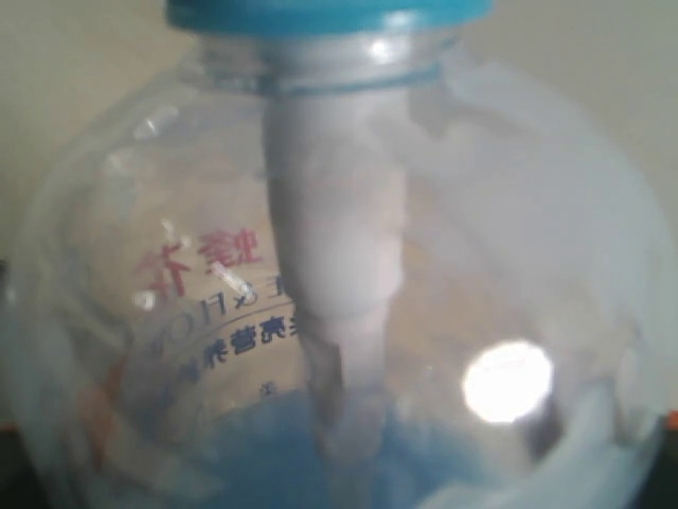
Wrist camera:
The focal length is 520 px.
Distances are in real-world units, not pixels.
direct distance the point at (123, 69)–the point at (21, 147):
167 mm
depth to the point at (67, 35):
484 mm
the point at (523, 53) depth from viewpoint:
359 mm
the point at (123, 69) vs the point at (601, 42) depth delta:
148 mm
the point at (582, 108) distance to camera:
343 mm
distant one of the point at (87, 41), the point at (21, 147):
the point at (87, 41)
